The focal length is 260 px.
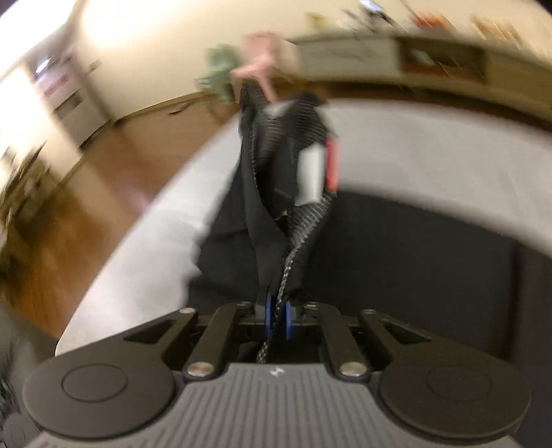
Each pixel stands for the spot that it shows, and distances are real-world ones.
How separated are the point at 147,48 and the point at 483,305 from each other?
331.5cm

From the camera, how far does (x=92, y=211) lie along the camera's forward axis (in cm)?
171.8

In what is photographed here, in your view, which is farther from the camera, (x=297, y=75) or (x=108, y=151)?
(x=108, y=151)

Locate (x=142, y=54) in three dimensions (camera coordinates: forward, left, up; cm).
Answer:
(210.7, 161.3, 214.0)

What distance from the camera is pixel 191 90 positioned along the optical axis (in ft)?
7.79

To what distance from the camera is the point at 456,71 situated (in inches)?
37.96

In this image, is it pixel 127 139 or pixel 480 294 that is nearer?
pixel 480 294

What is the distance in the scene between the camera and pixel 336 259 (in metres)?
0.29

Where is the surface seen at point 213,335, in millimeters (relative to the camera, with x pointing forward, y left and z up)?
(72, 20, -30)

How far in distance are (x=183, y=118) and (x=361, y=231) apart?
2.37m

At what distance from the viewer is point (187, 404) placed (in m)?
0.05

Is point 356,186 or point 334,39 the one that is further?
point 334,39

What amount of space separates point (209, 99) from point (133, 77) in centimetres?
153.3

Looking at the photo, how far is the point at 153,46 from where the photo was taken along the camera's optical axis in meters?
1.96

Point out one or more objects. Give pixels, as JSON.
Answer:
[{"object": "white label", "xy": [311, 176]}, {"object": "garment", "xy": [262, 214]}]

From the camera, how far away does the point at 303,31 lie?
1408mm

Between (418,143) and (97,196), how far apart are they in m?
2.40

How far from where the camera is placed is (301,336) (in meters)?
0.09
